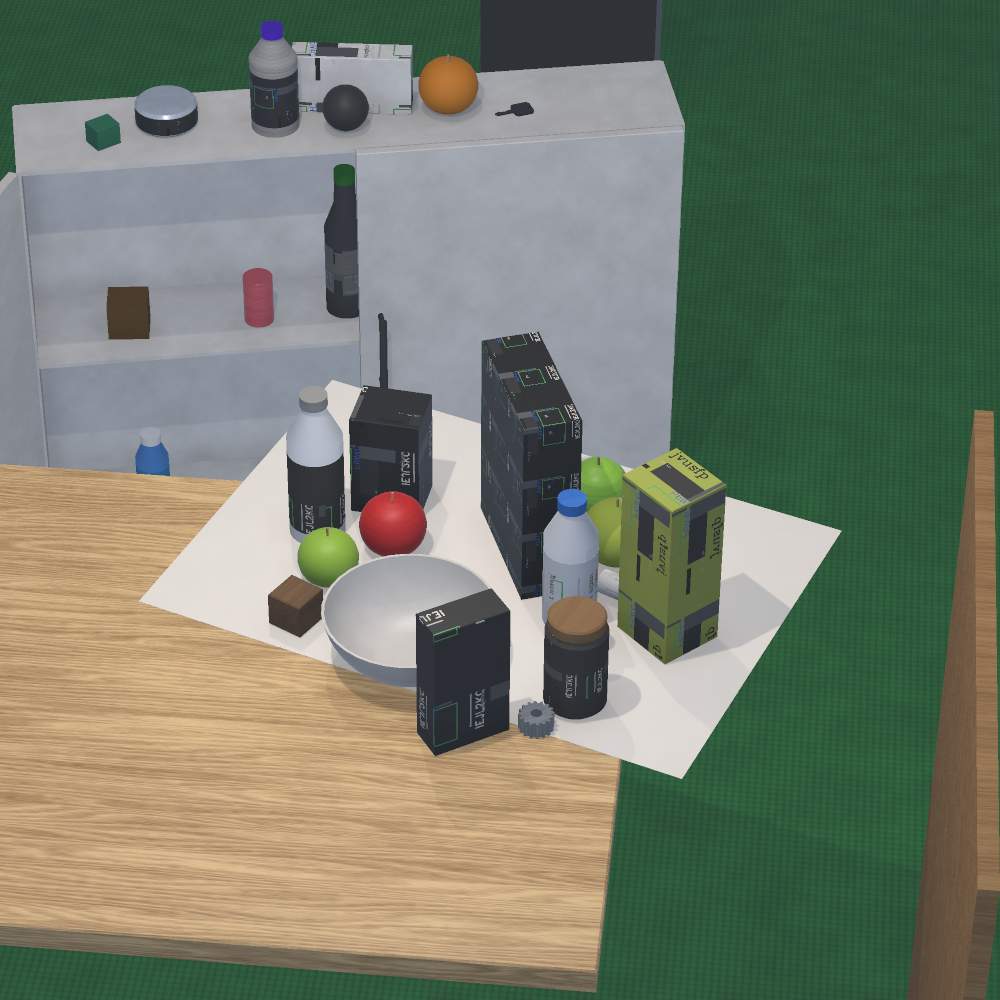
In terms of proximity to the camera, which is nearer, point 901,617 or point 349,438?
point 349,438

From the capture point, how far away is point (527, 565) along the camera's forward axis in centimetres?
364.2

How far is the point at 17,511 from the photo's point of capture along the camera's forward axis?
12.407 feet

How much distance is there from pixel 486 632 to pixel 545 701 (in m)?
0.149

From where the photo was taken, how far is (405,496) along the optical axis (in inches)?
145.84

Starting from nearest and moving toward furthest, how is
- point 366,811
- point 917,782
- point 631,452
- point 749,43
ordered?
1. point 366,811
2. point 917,782
3. point 631,452
4. point 749,43

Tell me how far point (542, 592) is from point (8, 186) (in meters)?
1.323

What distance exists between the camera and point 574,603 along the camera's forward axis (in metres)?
3.485

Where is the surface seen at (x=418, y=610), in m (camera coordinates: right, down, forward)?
(-0.085, 0.115, 3.633)

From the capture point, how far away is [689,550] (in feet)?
11.535

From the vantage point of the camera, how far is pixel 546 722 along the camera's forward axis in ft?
11.466

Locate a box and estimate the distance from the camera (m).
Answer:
[390, 445], 3.717 m

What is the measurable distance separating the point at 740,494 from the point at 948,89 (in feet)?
3.976

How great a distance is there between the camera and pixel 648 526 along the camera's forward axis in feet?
11.519

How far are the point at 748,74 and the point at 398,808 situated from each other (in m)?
2.908

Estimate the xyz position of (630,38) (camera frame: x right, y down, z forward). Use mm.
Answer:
(213, -754, 5697)

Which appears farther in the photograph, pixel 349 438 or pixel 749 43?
pixel 749 43

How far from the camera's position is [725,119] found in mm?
5967
